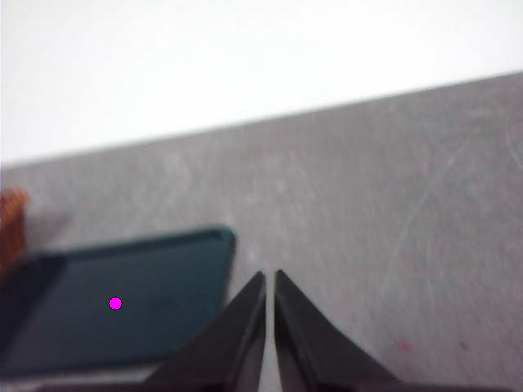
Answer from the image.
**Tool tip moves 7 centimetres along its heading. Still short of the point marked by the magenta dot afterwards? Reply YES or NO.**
YES.

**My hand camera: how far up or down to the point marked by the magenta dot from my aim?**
14.9 centimetres down.

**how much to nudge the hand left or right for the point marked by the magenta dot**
14.4 centimetres to the left.

